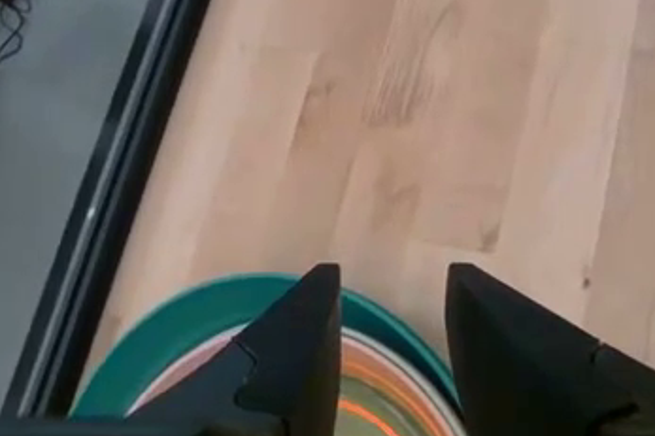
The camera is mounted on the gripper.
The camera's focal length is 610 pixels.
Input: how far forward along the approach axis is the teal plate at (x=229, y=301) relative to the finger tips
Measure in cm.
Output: 19.1 cm or so.
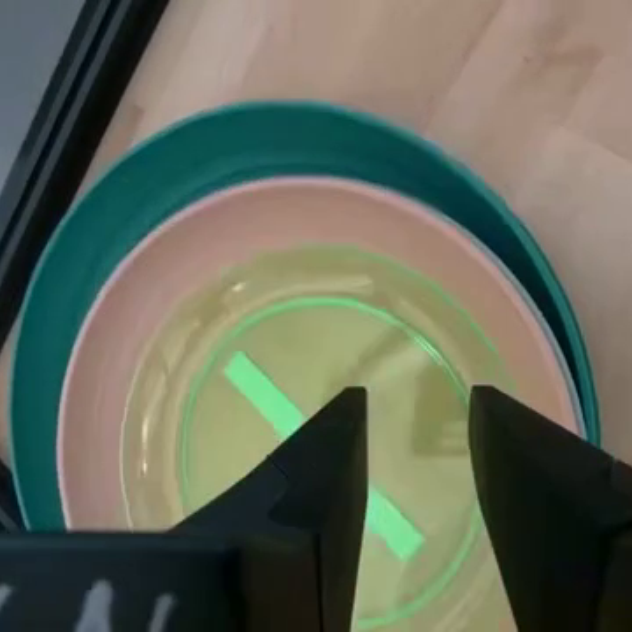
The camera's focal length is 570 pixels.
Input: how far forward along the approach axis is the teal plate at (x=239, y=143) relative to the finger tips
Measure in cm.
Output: 14.5 cm or so.
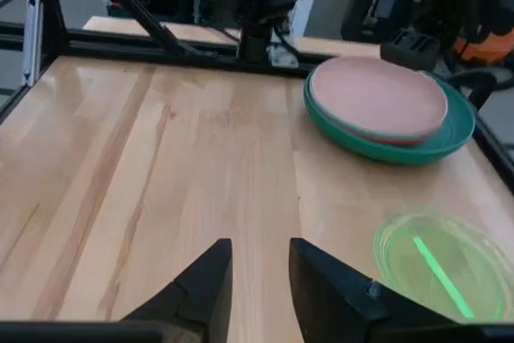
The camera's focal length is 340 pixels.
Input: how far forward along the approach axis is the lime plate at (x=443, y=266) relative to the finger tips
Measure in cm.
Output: 22.9 cm or so.
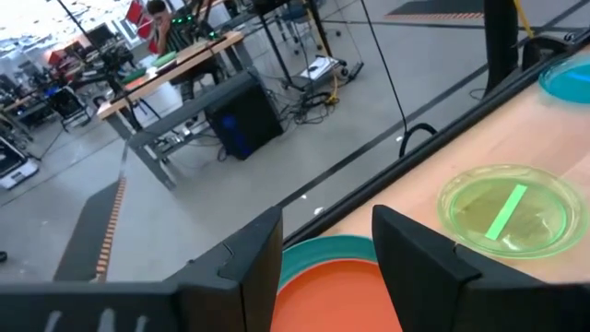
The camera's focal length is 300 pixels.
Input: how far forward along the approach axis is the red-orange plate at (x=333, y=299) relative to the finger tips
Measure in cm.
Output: 17.7 cm or so.
